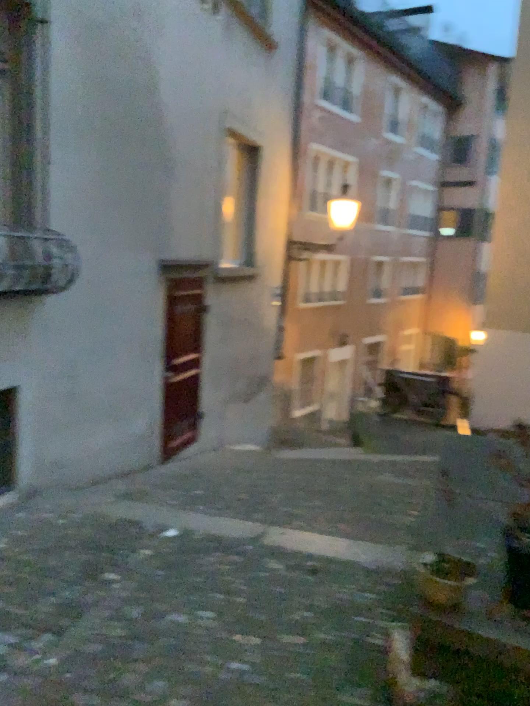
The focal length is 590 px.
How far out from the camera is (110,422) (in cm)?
483

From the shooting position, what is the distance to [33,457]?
169 inches

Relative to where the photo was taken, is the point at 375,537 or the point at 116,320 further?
the point at 116,320

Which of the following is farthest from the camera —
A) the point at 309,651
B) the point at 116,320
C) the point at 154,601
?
the point at 116,320

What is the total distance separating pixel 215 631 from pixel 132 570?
0.75 meters

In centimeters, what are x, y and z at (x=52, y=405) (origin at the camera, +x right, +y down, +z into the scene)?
(-156, 44, 437)

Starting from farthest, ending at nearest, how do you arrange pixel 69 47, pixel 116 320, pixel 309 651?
pixel 116 320 > pixel 69 47 > pixel 309 651

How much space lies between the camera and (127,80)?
4.42 metres

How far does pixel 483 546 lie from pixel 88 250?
3.40 meters

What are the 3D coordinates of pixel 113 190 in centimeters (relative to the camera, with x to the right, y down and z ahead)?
(-114, -117, 448)

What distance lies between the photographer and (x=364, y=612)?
9.10 feet

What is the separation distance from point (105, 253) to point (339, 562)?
2.79 m

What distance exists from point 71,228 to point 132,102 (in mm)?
1137

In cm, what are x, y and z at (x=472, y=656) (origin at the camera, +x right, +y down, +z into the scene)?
(67, 100, 190)

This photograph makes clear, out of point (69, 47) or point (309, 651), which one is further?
point (69, 47)

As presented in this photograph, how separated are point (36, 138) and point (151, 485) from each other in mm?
2741

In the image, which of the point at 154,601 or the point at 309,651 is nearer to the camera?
the point at 309,651

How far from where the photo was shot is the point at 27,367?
4.19m

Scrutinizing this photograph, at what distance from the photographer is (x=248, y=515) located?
4438 millimetres

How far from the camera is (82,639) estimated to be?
2344mm

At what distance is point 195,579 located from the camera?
9.98ft

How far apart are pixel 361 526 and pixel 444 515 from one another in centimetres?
200

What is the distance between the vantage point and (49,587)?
278 centimetres
